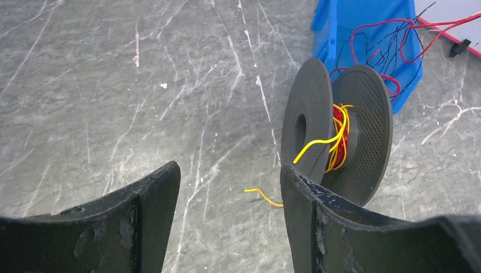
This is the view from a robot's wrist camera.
Determine how far the end effector tips are from the grey spool seen at (x=308, y=126).
Around 6.4 inches.
